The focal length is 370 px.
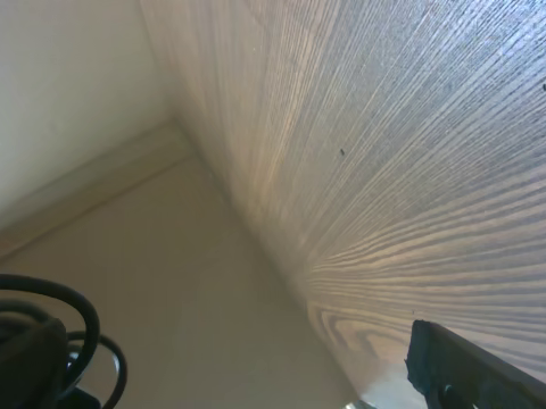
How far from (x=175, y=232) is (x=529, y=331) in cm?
72.9

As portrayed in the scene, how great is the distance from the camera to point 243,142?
50.5 cm

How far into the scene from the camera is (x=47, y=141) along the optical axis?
28.34 inches

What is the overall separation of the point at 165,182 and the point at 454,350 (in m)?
0.855

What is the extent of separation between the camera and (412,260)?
0.955 ft

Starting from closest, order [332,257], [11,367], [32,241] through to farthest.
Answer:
1. [11,367]
2. [332,257]
3. [32,241]

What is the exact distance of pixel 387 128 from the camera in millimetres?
229

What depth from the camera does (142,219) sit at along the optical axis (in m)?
0.853

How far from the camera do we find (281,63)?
293 millimetres

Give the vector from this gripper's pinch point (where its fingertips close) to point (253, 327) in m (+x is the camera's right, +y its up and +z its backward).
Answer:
(-0.037, -0.234, -0.706)

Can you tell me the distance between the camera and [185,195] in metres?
0.869

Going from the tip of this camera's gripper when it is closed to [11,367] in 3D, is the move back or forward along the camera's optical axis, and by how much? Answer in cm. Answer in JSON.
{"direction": "back", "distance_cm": 2.8}

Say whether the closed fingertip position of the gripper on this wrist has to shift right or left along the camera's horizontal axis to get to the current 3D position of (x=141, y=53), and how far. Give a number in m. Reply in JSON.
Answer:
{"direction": "left", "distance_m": 0.240}

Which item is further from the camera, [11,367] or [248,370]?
[248,370]

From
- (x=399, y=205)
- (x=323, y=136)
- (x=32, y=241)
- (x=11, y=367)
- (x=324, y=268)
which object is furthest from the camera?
(x=32, y=241)

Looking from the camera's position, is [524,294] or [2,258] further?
[2,258]

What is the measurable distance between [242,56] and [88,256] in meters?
0.679

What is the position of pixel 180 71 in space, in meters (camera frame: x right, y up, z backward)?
(-0.152, 0.219, -0.593)

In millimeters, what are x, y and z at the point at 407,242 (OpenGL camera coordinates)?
(99, -28, -281)

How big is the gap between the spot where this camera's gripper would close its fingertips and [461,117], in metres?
0.147

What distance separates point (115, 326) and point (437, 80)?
812 millimetres

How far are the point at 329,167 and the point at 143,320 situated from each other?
25.28 inches

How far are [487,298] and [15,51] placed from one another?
2.154 ft

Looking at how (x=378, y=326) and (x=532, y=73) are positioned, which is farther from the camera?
(x=378, y=326)

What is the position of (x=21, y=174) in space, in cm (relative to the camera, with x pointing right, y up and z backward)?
(-54.7, 6.5, -75.5)

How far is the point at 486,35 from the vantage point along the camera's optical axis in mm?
147

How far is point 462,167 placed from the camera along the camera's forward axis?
194mm
